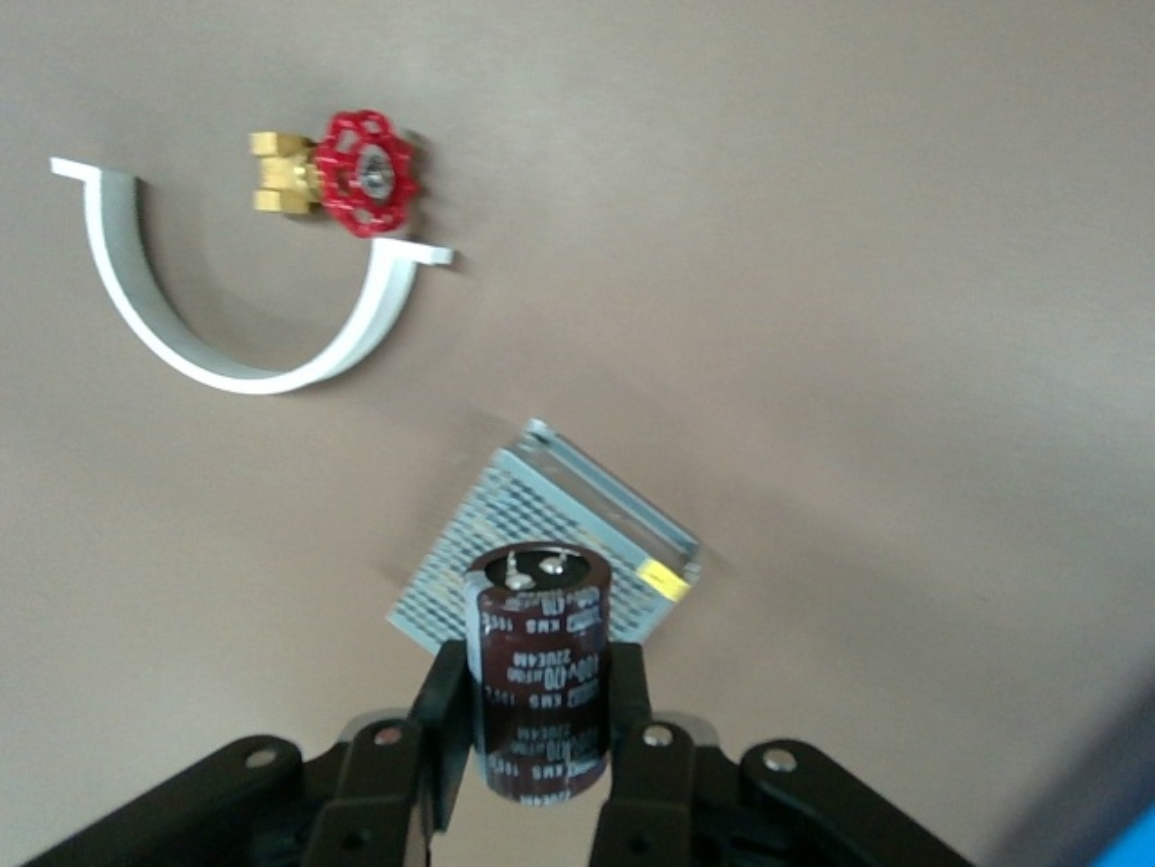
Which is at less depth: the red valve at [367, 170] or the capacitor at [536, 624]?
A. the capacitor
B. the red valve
A
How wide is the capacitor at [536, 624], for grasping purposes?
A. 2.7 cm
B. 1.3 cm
A
